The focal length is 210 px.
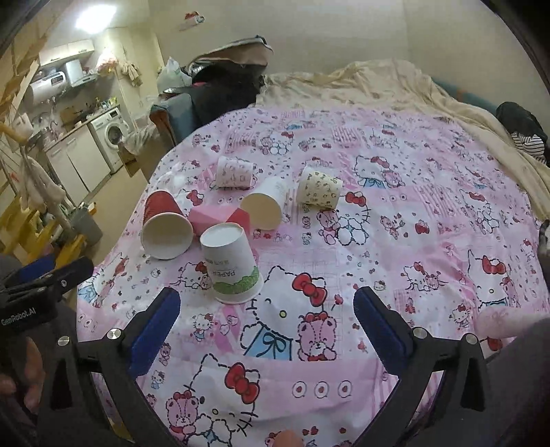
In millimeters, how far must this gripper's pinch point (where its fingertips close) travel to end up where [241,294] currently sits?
131

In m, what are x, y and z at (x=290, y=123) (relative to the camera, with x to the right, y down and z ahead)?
(0.089, -0.387, 0.710)

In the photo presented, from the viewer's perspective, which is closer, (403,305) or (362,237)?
(403,305)

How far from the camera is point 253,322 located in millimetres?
235

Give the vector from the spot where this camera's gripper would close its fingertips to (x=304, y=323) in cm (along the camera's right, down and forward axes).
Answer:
(4.3, 7.4, 9.8)

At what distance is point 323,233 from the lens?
0.337 meters

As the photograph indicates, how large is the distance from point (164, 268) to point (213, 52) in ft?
4.643

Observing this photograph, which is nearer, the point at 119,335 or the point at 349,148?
the point at 119,335

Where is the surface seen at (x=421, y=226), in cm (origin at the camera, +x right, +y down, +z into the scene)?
(27.2, -0.5, 29.9)

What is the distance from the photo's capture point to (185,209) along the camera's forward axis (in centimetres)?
41.7

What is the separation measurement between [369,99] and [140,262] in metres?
1.287

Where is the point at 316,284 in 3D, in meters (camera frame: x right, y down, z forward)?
(0.066, 0.073, 0.267)

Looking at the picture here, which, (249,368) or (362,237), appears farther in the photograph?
(362,237)

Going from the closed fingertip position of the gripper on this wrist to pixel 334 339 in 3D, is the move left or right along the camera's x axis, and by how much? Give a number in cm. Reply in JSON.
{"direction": "right", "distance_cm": 7.4}

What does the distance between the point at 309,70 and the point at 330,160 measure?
1.323 metres

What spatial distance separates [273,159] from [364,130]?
1.090ft

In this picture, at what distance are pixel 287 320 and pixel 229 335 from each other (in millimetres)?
70

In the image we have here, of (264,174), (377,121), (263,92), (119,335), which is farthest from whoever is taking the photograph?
(263,92)

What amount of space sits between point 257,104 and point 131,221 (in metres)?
0.808

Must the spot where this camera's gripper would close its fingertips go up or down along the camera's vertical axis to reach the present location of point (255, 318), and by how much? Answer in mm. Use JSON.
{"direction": "down", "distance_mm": 70}

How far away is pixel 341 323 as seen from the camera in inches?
8.51

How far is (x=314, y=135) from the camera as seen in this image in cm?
60.0

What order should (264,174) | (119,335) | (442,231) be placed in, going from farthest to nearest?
1. (264,174)
2. (442,231)
3. (119,335)

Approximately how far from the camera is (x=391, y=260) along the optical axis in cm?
27.5

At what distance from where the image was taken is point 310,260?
0.998 ft

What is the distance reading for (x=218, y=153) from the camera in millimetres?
593

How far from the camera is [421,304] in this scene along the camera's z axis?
8.16 inches
